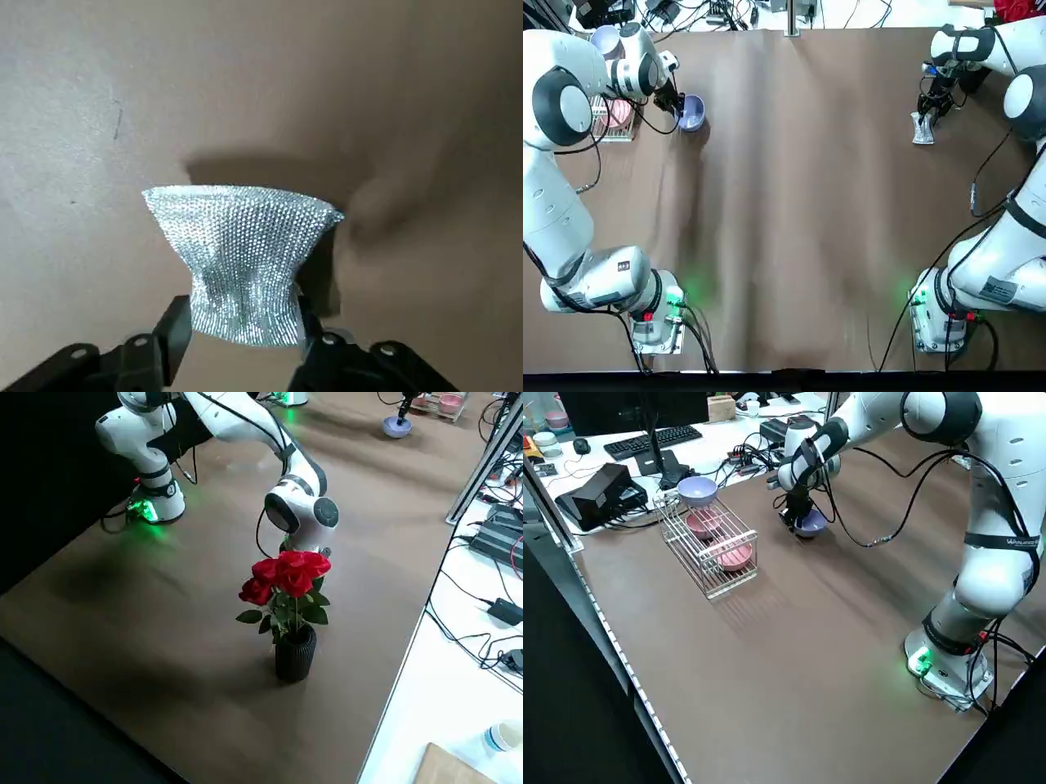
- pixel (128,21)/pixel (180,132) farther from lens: pixel (180,132)
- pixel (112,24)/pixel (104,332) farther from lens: pixel (104,332)
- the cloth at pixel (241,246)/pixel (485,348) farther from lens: pixel (485,348)
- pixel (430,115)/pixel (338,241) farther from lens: pixel (338,241)
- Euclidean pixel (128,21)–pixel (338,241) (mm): 142
